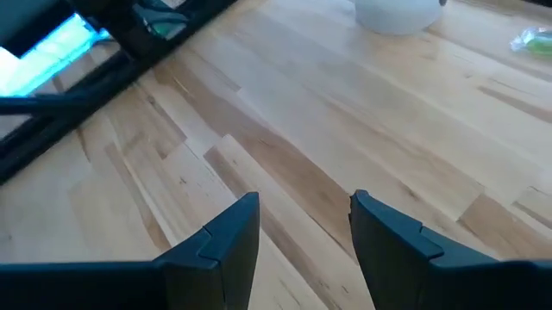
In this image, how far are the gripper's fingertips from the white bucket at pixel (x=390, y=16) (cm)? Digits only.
32
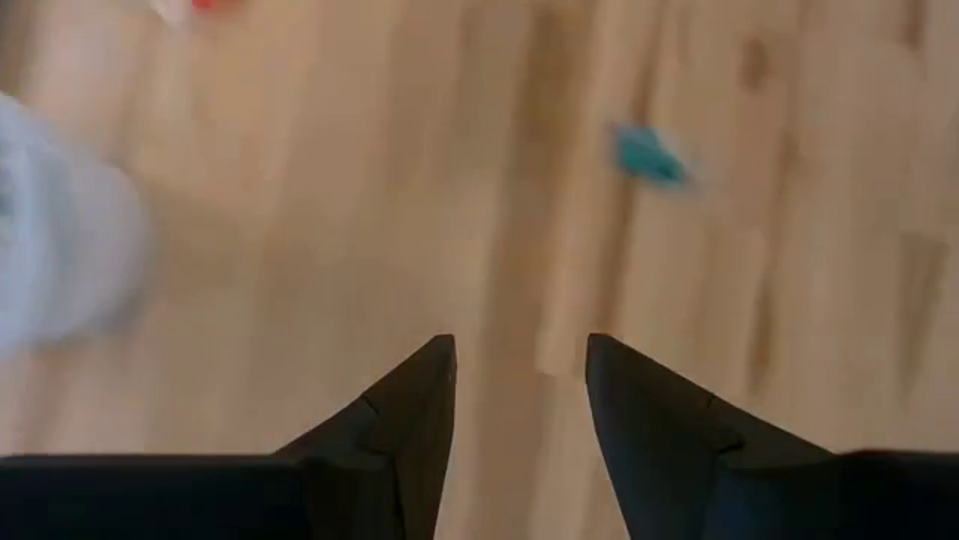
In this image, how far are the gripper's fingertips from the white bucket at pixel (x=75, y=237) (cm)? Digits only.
20
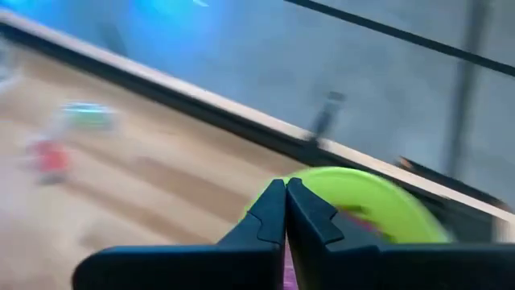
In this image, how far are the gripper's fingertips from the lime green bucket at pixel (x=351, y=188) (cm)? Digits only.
12
